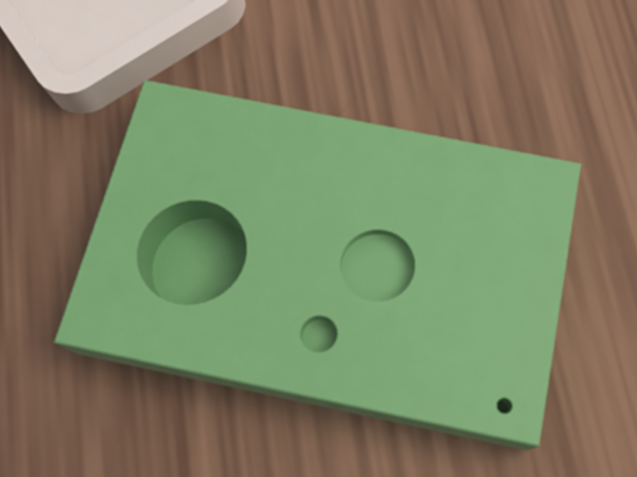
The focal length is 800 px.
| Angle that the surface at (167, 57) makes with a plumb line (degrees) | 0 |
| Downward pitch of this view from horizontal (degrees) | 71 |
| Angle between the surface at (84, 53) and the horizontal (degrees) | 0 |
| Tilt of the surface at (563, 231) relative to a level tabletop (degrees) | 1 |
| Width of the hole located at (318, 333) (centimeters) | 1.2 |
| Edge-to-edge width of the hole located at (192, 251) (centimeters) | 3.5 |
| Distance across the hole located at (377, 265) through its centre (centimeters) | 2.4 |
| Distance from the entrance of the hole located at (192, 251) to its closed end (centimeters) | 1.8 |
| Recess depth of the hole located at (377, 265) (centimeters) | 0.5 |
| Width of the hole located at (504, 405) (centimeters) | 0.5 |
